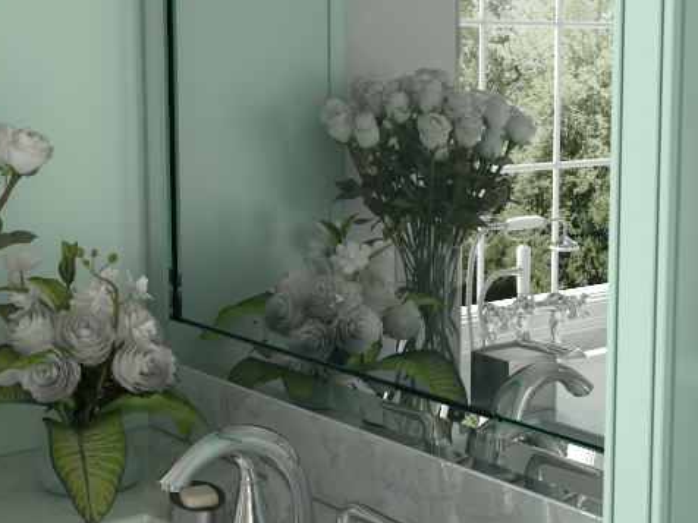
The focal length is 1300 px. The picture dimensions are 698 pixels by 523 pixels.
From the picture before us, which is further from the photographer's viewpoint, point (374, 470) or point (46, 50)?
point (46, 50)

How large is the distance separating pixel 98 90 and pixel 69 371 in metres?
0.54

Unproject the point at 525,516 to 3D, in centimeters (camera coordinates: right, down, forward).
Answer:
(22, 31, 161)

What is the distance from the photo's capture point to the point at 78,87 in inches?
86.7

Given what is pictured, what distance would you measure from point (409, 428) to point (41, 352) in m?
0.55

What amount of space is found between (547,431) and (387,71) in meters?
0.53

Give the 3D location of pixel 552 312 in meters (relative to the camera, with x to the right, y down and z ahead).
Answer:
(0.24, 0.06, 1.56)

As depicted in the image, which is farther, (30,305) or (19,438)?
(19,438)

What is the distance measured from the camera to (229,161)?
2.10 m

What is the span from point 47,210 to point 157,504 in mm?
555

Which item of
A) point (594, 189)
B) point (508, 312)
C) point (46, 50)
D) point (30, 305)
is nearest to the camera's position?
point (594, 189)

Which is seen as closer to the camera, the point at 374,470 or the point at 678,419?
the point at 678,419

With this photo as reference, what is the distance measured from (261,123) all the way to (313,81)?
152mm

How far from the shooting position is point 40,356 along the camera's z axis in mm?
1894

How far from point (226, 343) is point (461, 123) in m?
0.67

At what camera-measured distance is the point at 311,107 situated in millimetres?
1907

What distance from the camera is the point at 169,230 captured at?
225cm

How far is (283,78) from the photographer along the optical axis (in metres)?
1.96

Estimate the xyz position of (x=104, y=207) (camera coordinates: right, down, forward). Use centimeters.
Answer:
(-42, -9, 226)

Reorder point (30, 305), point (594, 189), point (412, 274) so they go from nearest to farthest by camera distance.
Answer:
1. point (594, 189)
2. point (412, 274)
3. point (30, 305)

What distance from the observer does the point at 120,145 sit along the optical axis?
2.27m

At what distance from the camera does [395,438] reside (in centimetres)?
180

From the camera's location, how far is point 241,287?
2107mm
